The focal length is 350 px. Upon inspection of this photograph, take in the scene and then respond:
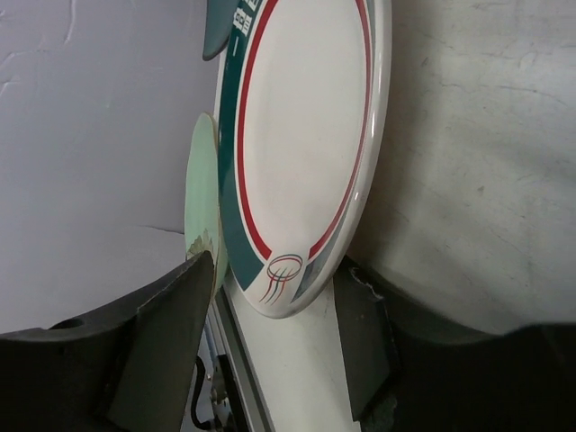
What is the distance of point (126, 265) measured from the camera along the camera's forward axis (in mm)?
502

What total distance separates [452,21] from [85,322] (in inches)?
4.88

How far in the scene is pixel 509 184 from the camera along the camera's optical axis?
0.283 feet

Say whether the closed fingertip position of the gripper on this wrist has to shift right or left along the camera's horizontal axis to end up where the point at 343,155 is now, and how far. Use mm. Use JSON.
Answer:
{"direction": "right", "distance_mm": 29}

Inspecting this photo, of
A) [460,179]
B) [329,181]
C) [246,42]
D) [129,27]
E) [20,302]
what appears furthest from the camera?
[20,302]

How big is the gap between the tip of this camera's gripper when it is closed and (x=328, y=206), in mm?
34

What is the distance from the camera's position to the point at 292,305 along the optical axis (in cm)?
15.0

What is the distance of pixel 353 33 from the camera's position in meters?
0.139

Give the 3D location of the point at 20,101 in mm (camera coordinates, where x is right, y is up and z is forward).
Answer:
(-283, 126, 367)

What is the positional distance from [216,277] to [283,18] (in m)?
0.204

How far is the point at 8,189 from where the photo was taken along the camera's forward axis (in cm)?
40.2

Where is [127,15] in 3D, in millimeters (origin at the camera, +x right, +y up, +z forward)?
(-169, 216, 366)

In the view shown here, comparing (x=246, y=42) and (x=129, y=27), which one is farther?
(x=129, y=27)

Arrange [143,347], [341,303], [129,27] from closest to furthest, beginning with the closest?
[143,347], [341,303], [129,27]

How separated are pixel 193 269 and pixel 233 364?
0.736ft

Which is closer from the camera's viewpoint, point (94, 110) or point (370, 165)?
point (370, 165)

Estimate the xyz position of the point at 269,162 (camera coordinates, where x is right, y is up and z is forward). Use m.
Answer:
(-0.012, 0.037, 0.221)

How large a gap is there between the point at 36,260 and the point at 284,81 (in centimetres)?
43.1

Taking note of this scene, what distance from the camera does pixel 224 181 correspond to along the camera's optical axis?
270 millimetres

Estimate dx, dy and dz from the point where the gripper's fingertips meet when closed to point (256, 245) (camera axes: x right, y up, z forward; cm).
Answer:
(-1.4, 0.1, 7.6)

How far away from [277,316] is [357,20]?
128 millimetres

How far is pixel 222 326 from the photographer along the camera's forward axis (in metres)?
0.367

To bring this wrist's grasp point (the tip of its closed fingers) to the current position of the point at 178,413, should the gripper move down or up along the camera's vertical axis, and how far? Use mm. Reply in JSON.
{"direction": "down", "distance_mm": 39}

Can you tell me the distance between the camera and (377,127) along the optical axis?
0.323 ft

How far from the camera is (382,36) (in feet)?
0.310

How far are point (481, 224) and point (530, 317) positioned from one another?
0.083 ft

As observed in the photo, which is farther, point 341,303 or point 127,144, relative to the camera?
point 127,144
